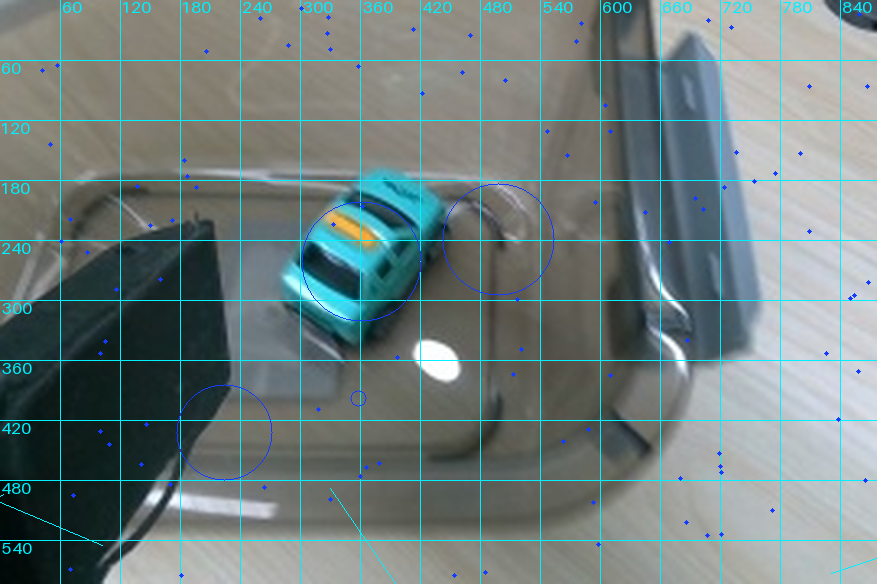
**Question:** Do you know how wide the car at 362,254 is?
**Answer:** 42 millimetres

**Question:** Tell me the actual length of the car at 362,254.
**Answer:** 65 millimetres

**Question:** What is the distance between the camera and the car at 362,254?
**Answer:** 248 millimetres

